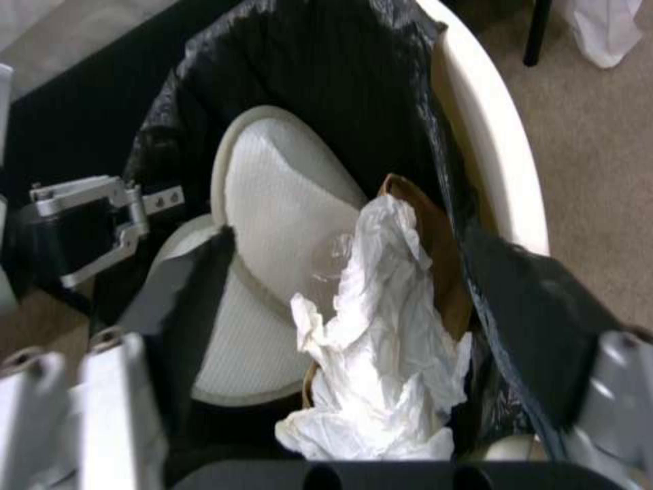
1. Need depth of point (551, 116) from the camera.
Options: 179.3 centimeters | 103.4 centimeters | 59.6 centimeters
59.6 centimeters
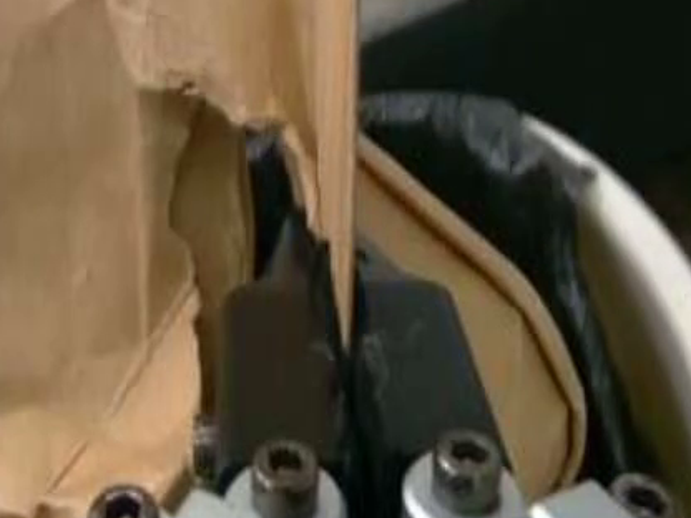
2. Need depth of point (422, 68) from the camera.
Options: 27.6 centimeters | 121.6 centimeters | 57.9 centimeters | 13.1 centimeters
57.9 centimeters
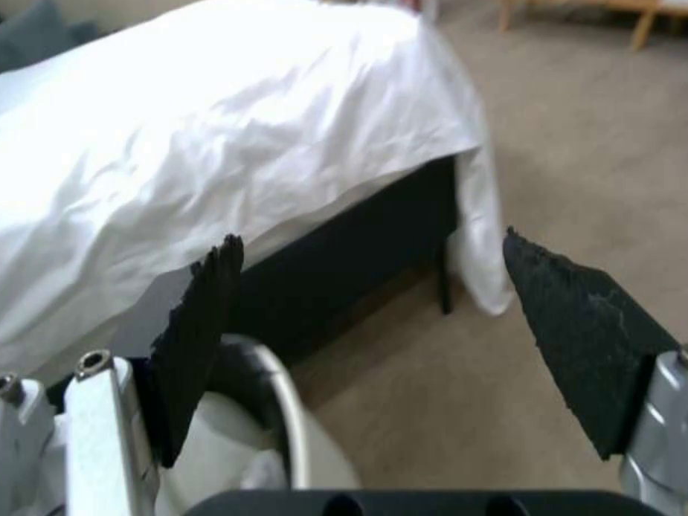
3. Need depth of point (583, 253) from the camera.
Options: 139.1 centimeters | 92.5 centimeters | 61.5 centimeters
92.5 centimeters
